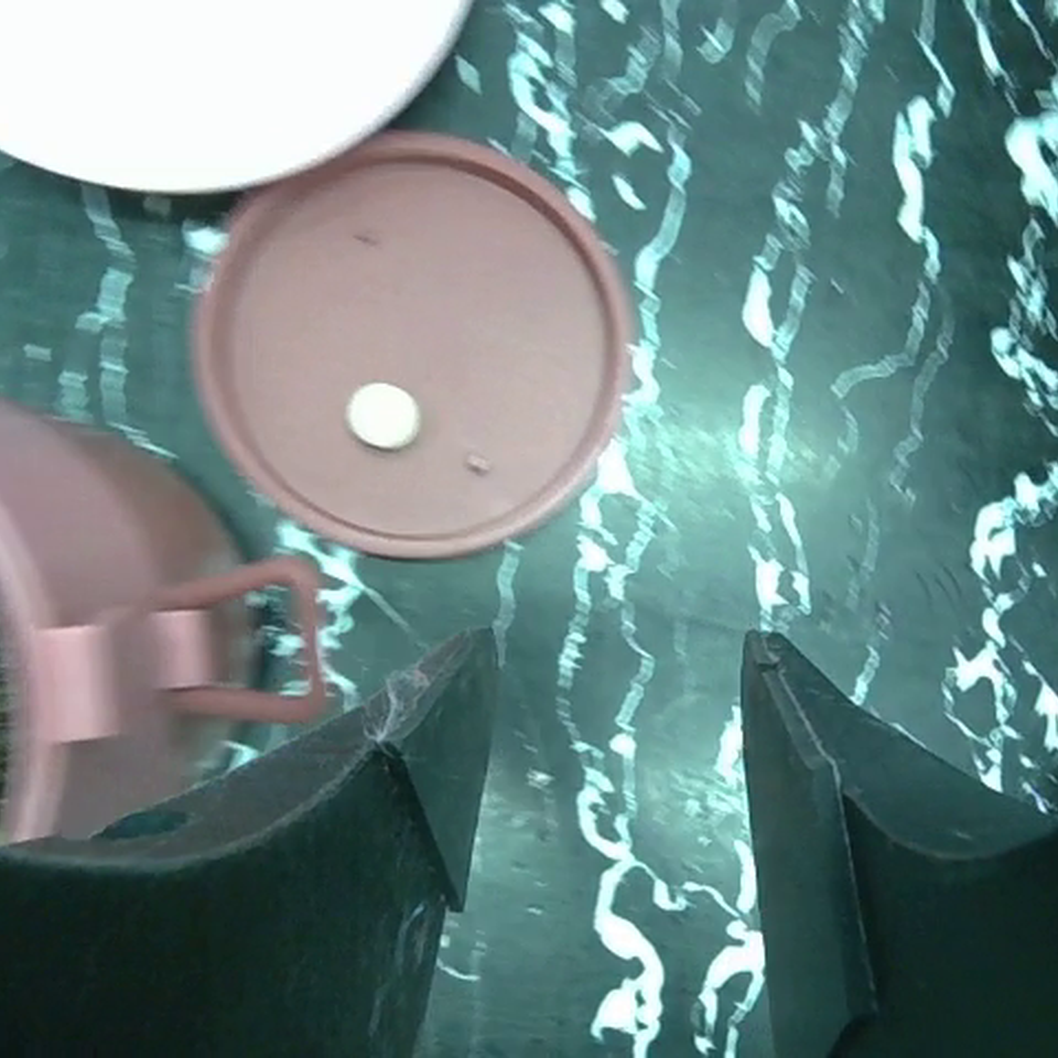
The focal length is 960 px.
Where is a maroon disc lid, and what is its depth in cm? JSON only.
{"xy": [411, 318], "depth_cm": 33.4}
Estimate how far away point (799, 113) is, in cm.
35.8
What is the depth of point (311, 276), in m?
0.329
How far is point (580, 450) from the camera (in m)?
0.341
